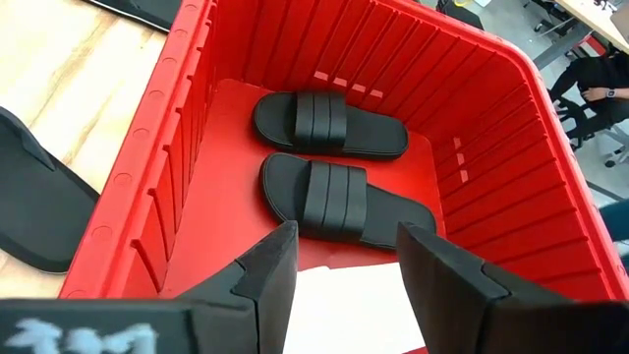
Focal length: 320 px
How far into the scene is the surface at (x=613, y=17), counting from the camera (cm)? The surface at (x=613, y=17) lies at roughly 238.7cm from the camera.
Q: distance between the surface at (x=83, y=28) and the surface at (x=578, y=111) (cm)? The estimated distance from the surface at (x=578, y=111) to the surface at (x=83, y=28) is 348.0cm.
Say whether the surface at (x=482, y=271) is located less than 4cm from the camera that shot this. no
